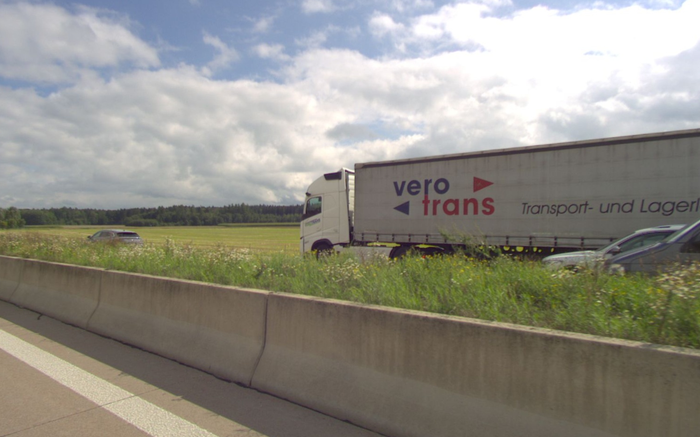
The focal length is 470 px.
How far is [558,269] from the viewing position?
428 cm

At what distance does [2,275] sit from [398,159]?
12.0 metres

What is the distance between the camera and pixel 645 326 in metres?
2.78

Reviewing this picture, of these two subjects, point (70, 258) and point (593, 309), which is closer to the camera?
point (593, 309)

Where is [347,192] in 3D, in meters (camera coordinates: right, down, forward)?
(-0.13, -1.00, 18.11)

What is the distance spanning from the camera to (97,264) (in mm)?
6946

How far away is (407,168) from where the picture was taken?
16.6m

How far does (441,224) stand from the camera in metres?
5.06

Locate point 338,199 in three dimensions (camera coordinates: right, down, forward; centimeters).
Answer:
(-46, -76, 1863)

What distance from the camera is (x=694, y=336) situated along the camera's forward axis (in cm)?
275

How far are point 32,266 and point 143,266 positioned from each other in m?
2.72

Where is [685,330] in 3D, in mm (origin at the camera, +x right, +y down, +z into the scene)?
(1813, 587, 2705)

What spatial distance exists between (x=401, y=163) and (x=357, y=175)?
205cm

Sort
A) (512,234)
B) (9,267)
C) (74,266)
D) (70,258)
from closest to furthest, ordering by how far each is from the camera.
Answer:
(74,266)
(70,258)
(9,267)
(512,234)

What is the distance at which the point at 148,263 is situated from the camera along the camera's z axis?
22.6 ft

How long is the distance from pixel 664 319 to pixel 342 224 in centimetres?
1528

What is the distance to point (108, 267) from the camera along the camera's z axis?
724 centimetres

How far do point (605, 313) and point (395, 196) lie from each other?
43.5 ft

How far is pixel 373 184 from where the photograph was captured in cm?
1736

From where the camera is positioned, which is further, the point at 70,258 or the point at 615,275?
the point at 70,258

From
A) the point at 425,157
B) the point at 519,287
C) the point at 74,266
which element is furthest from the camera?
the point at 425,157

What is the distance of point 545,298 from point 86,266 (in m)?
6.58

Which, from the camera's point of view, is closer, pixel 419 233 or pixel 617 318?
pixel 617 318
